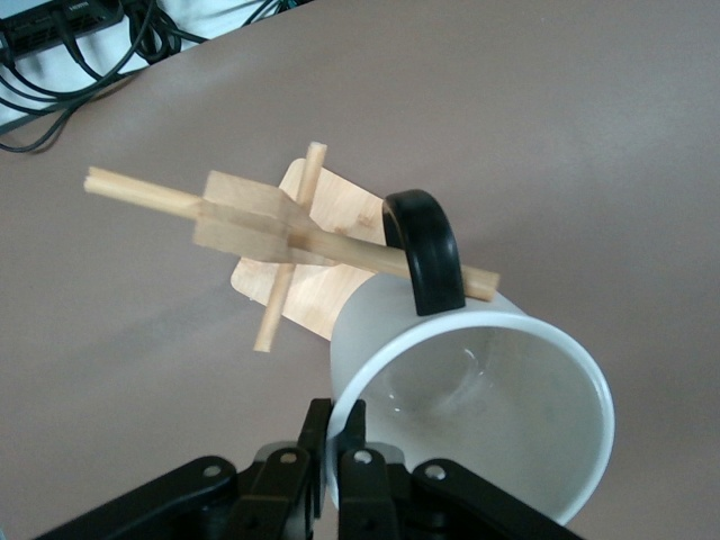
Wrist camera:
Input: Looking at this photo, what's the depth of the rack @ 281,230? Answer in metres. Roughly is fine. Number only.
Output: 0.15
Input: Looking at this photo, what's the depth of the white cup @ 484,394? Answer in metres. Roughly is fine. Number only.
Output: 0.21
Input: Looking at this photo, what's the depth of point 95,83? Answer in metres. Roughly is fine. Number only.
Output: 0.47
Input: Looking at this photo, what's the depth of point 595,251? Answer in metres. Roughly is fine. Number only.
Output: 0.48
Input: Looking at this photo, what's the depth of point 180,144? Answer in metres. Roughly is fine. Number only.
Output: 0.48
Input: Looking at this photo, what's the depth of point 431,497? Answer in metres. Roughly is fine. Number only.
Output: 0.10
